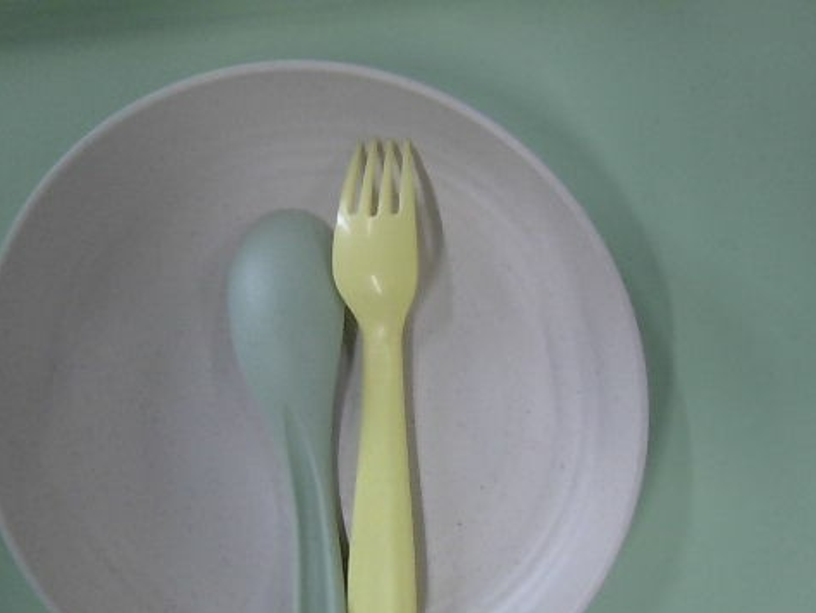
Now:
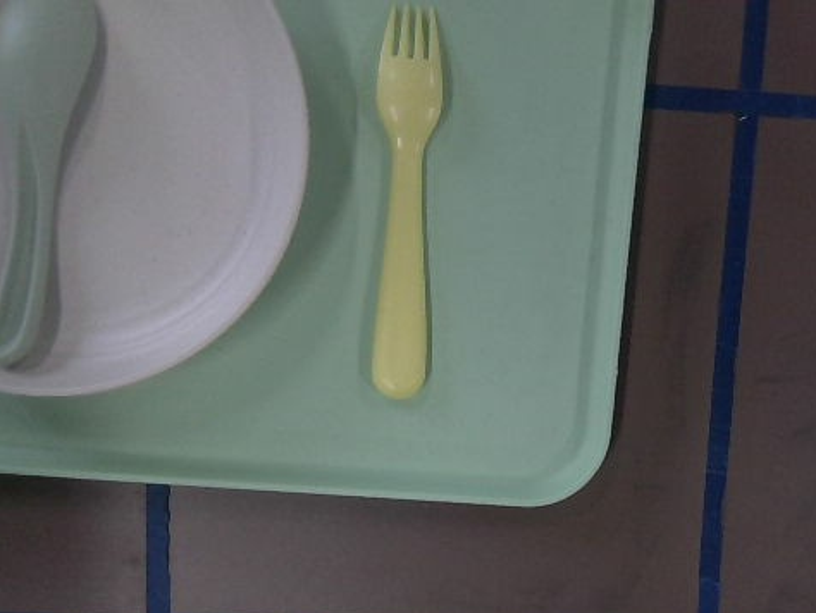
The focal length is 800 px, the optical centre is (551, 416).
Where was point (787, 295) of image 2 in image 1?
out of view
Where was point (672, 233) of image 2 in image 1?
out of view
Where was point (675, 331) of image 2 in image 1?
out of view
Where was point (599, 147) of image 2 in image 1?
out of view
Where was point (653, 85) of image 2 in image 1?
out of view
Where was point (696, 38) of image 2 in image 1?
out of view
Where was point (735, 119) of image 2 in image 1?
out of view
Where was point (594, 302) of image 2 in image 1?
out of view
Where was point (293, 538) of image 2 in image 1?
out of view
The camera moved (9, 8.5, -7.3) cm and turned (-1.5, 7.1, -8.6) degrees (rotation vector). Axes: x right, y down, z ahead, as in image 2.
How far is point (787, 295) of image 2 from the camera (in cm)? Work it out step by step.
In image 1: out of view, so can't triangulate
Depth by eye ≈ 35.4 cm
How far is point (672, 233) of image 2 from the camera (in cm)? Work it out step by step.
In image 1: out of view, so can't triangulate
Depth by eye ≈ 34.6 cm
